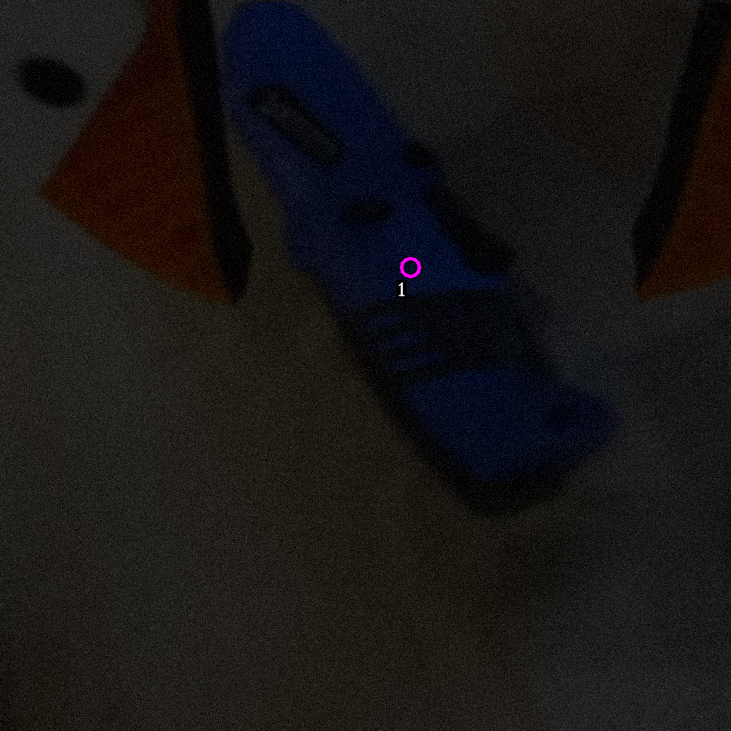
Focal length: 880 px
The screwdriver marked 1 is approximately five centimetres in width.
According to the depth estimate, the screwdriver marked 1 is twenty-three centimetres from the camera.
